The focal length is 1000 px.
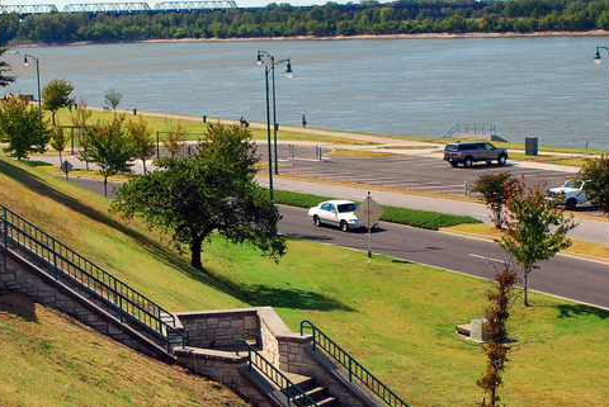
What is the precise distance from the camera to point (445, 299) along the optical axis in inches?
1364

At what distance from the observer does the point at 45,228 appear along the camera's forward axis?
95.1 ft

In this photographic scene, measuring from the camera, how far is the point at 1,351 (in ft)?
54.6

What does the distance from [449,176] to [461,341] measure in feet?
119

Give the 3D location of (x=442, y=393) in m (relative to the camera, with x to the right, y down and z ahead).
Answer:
(3.40, 4.70, 24.61)

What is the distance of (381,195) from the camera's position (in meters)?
57.9

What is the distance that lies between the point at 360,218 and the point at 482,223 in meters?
7.92

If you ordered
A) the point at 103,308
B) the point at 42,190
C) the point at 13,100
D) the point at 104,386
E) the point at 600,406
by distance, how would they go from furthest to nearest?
the point at 13,100 → the point at 42,190 → the point at 600,406 → the point at 103,308 → the point at 104,386

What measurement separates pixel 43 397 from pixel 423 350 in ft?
52.2

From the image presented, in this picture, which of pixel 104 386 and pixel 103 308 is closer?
pixel 104 386

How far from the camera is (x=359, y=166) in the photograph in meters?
71.8

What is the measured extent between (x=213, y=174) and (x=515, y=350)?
1156 cm

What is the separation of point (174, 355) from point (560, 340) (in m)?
14.7

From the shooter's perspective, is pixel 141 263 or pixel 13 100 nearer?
pixel 141 263

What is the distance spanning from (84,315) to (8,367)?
4.81 meters

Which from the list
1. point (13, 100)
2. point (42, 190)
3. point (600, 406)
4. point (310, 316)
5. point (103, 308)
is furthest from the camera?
point (13, 100)

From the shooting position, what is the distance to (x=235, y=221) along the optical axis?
33.6m

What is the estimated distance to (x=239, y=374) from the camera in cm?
1932

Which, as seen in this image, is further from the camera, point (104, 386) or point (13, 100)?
point (13, 100)

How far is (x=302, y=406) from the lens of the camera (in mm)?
18977

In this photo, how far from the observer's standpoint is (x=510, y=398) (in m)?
25.1

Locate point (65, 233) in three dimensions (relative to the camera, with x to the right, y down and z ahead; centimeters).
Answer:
(-715, 91, 2963)

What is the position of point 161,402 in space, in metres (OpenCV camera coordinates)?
(-2.48, 3.47, 17.12)
